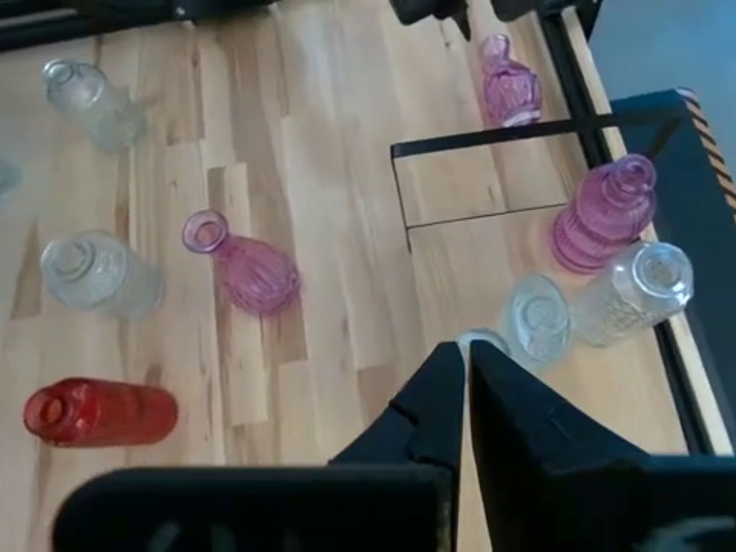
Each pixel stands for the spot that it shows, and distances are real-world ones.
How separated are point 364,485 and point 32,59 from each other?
2.598 feet

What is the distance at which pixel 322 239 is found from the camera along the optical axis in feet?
1.72

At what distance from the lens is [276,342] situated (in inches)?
19.60

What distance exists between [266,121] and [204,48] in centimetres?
13.7

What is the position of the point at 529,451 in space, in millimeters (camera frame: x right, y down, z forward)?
(20, 21, 59)

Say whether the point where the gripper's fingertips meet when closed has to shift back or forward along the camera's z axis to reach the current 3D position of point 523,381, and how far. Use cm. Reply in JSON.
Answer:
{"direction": "back", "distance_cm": 2.7}

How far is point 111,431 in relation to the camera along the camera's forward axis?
1.327 ft

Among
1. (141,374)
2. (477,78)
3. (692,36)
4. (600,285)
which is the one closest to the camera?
(600,285)

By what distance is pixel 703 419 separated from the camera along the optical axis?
0.40 meters

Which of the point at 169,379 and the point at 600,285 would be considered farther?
the point at 169,379

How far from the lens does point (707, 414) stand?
0.40 metres

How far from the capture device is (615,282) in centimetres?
31.5

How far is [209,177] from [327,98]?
0.521ft

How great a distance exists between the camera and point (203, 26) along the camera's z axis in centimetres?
63.2

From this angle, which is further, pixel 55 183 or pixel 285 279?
pixel 55 183

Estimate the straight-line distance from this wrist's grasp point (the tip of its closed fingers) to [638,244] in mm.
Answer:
256

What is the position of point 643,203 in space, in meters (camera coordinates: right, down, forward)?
(0.194, -0.051, 0.332)

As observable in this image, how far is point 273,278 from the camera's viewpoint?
18.22 inches

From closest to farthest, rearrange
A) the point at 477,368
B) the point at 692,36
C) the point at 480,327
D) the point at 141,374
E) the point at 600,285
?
the point at 477,368
the point at 600,285
the point at 480,327
the point at 141,374
the point at 692,36

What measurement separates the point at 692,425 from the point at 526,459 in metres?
0.42

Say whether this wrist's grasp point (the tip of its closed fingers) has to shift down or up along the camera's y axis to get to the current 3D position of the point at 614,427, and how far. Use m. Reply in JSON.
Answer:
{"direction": "down", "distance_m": 0.105}

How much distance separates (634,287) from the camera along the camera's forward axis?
0.990ft

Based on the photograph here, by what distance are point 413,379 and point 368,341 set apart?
404 millimetres

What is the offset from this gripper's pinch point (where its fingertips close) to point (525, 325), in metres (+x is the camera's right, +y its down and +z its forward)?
(0.093, 0.017, 0.243)

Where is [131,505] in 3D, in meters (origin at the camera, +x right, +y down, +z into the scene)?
(-0.017, 0.016, 0.037)

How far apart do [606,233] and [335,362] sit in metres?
0.27

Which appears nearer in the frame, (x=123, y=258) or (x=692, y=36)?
(x=123, y=258)
